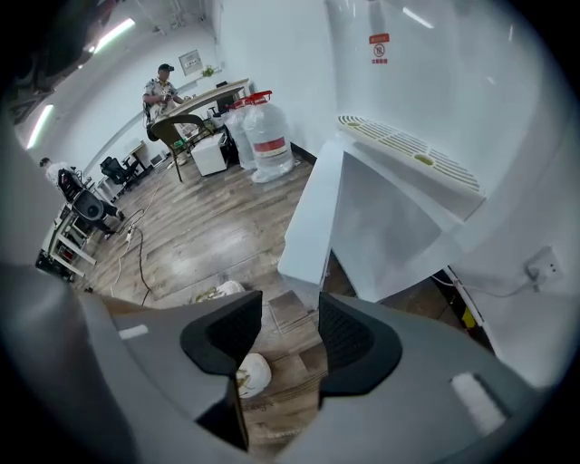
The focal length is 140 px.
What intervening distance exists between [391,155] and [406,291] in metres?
0.477

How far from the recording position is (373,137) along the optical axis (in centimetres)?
12.2

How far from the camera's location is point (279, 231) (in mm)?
596

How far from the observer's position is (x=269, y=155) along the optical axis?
74.9cm

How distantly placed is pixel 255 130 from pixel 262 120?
2.65 inches

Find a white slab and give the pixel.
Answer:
(316, 214)

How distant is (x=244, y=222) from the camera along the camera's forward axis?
2.183 feet

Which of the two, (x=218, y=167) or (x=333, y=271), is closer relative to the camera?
(x=333, y=271)

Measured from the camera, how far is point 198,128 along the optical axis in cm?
104.6

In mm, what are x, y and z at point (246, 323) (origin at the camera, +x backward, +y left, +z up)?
(-74, 28, -60)

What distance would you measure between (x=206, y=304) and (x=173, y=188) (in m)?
1.680

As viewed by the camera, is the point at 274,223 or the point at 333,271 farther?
the point at 274,223

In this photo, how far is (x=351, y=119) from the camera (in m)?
0.160

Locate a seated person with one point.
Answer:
[163,87]

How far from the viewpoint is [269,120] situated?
60.9cm

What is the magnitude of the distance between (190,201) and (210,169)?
1.112 ft

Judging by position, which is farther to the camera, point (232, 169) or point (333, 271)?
point (232, 169)

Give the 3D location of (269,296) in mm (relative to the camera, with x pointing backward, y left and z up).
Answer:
(-435, 75, -235)

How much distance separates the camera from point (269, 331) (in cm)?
36.6
